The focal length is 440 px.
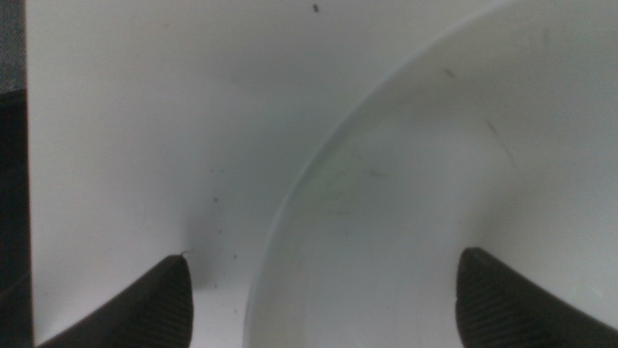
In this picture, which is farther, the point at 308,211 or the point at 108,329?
the point at 308,211

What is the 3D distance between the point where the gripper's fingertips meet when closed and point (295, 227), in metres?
0.018

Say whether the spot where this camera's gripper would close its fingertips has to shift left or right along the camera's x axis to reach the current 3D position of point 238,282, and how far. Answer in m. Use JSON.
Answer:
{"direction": "left", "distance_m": 0.025}

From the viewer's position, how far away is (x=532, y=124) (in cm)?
12.0

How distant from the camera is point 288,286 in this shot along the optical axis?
131 mm

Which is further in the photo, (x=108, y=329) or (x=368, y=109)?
(x=368, y=109)

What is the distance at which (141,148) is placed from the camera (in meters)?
0.118

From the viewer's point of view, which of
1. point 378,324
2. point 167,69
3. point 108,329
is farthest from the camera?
point 378,324

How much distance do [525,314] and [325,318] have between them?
6.4cm

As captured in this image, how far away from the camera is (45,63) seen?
11.2 centimetres

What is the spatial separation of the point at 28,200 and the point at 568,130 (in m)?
0.152

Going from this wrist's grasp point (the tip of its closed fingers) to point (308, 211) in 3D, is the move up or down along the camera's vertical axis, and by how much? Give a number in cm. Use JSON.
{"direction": "up", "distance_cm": 1.9}

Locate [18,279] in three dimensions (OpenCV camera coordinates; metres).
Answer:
(-0.087, 0.030, 0.129)

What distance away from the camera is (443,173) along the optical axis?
12.3 centimetres

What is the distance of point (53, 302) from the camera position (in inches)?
5.10

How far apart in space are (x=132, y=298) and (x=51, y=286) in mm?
53

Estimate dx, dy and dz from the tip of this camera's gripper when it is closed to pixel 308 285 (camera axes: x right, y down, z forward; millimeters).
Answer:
(-5, 4, 12)

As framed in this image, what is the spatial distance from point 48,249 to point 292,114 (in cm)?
8.0

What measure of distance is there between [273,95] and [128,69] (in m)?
0.037

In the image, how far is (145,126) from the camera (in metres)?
0.116

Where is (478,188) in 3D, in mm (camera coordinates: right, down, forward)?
(47, 4, 124)

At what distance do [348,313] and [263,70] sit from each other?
0.076 metres

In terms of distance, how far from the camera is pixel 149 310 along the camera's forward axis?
9.2 cm

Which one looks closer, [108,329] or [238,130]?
[108,329]

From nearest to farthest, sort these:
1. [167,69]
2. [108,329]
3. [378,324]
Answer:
[108,329]
[167,69]
[378,324]

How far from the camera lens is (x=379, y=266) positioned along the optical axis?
13.0cm

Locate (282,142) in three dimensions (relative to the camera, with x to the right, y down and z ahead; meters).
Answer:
(-0.008, -0.009, 0.118)
